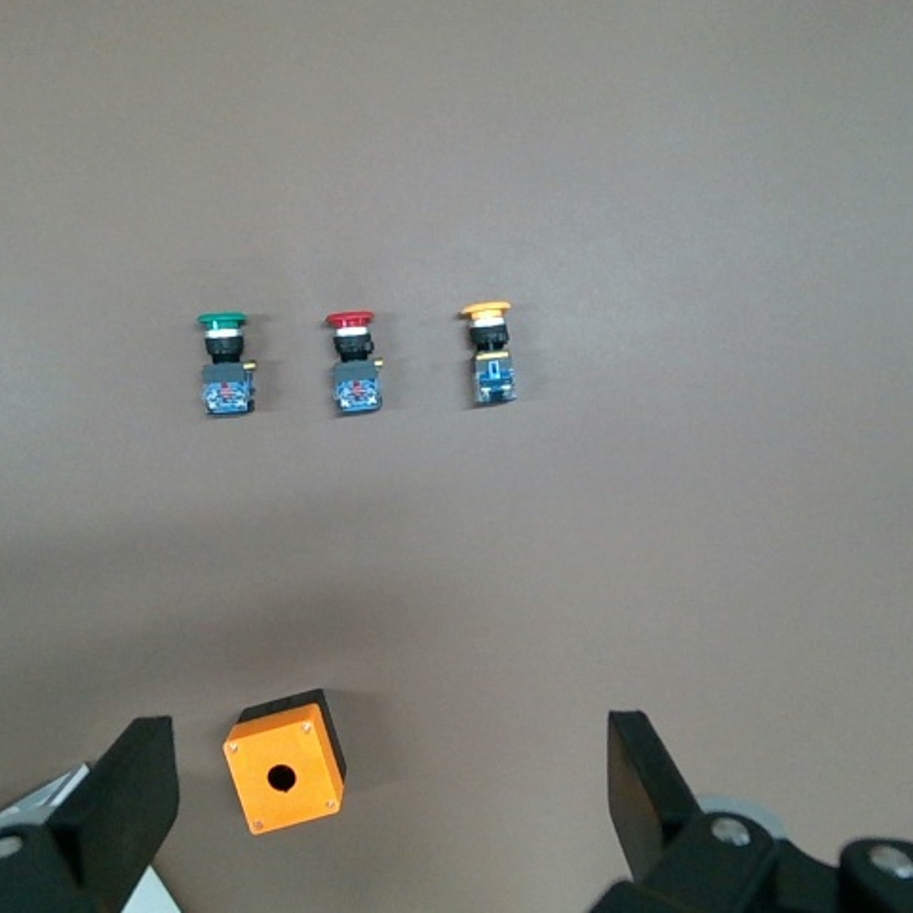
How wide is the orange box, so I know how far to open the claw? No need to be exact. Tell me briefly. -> Close to 8 centimeters.
